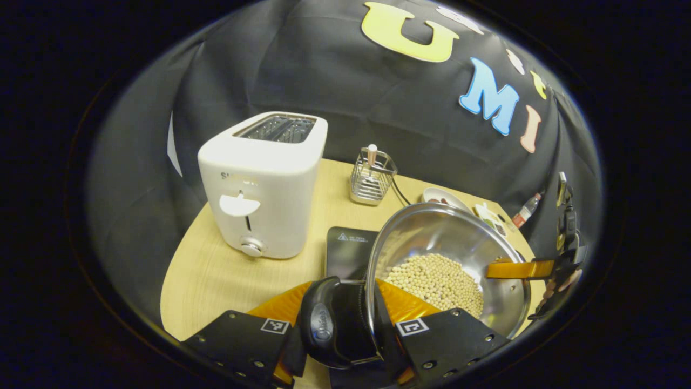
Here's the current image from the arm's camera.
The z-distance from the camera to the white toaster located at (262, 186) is 0.140 m.
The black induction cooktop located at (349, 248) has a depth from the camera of 0.226 m.
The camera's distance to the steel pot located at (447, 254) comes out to 0.240 m.
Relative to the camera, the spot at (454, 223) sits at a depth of 0.234 m.
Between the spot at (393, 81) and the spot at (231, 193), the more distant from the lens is the spot at (393, 81).
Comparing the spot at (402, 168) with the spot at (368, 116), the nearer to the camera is the spot at (368, 116).
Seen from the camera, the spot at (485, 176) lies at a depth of 0.644 m.
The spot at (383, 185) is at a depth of 0.386 m.
